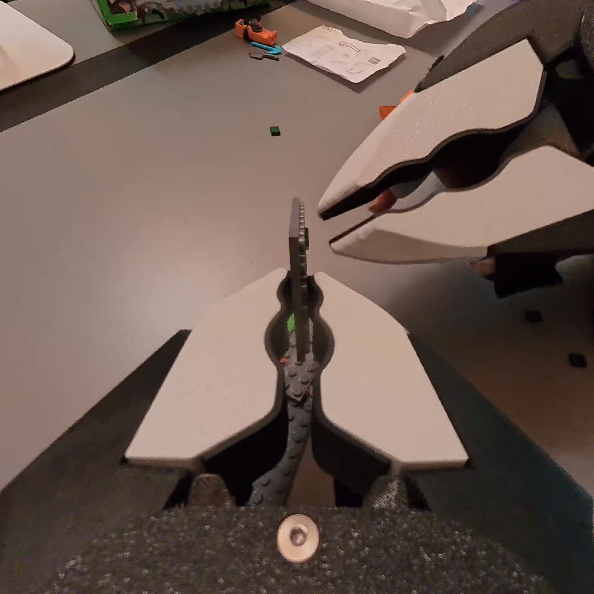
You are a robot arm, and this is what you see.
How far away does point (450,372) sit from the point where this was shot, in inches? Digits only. 3.2
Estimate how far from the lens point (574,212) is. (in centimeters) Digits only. 11.4
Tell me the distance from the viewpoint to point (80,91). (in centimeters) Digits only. 31.6
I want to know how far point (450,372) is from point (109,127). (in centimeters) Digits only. 32.9
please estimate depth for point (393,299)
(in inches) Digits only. 8.9
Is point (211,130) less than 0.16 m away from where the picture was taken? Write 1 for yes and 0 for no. 0
